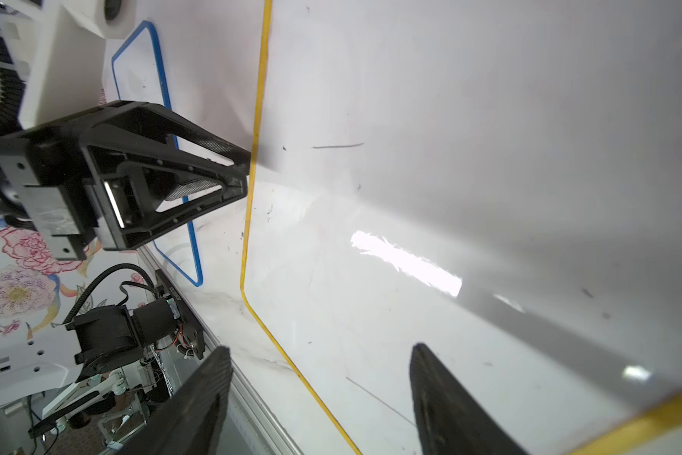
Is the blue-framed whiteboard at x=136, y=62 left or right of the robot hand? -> Confirmed: left.
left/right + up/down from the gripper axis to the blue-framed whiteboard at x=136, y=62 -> You'd move 22.4 centimetres left and 11.0 centimetres up.
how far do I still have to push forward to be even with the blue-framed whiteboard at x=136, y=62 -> Around 29.4 centimetres to go.
